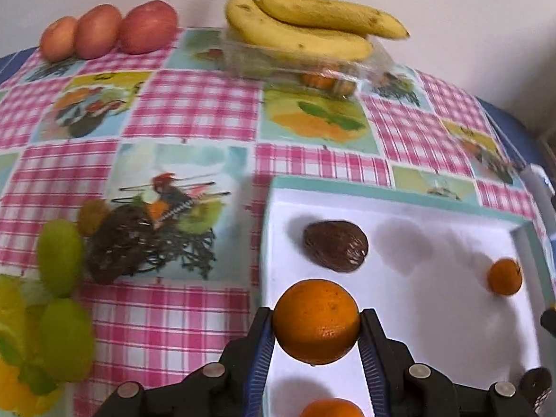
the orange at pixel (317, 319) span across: 3 centimetres
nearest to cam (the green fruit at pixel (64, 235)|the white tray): the green fruit
